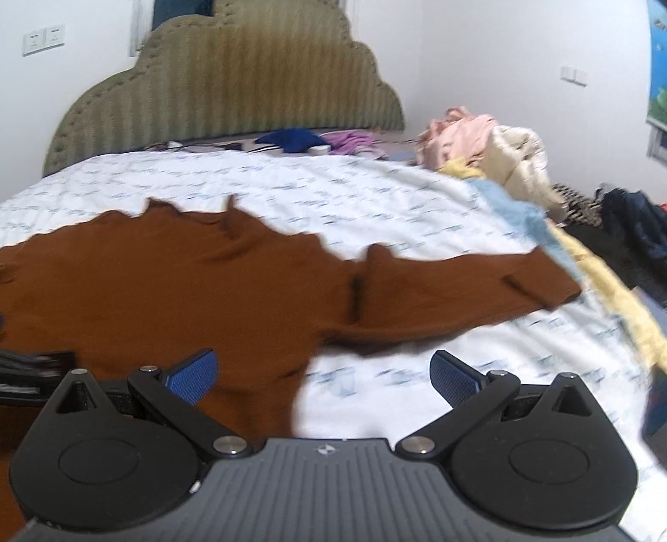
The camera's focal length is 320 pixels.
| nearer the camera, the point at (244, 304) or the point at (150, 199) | point at (244, 304) |
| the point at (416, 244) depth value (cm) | 37.4 |
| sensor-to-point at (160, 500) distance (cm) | 3.6 |
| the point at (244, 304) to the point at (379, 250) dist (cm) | 12.5 |
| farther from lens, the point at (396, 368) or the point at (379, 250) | point at (379, 250) |
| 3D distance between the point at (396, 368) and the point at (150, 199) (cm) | 39.6 |
